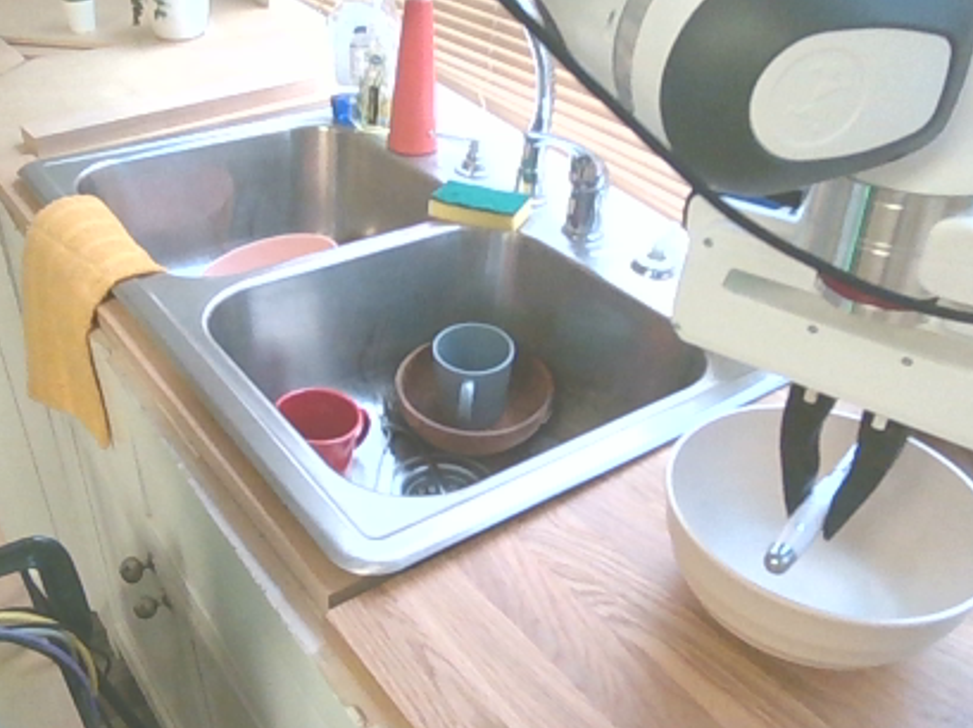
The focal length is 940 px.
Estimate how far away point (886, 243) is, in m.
0.385
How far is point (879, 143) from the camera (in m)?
0.329
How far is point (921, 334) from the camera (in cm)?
42.3
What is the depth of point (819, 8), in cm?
29.9
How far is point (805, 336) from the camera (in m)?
0.462
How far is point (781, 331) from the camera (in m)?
0.470
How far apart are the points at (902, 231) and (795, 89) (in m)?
0.102
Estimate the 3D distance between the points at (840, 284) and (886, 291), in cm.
2.0
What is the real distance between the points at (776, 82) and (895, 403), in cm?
20.4
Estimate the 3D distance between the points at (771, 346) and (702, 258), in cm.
5.7
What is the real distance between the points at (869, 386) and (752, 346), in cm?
6.0
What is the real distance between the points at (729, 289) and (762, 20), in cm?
19.6
